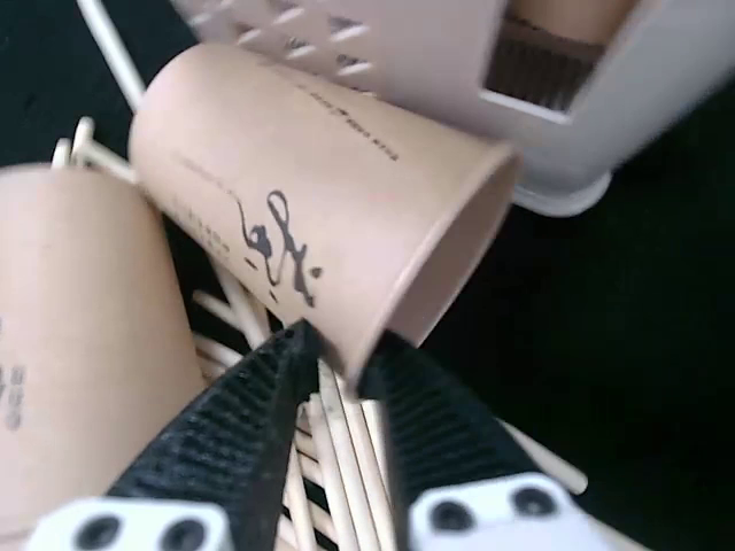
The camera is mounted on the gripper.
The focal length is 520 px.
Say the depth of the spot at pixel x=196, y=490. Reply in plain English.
It's roughly 8.2 cm from the lens.
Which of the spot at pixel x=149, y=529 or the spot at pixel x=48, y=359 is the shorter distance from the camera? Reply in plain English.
The spot at pixel x=149, y=529 is the nearer one.
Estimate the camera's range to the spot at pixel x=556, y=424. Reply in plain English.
It's 16.5 cm away.
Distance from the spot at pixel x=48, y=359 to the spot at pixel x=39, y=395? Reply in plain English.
Straight line: 0.8 cm.
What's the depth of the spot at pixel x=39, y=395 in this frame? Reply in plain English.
Estimated at 11.2 cm.
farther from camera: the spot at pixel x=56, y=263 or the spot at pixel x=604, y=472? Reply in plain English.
Farther: the spot at pixel x=604, y=472
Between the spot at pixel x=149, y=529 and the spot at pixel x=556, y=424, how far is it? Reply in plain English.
13.0 cm or so.
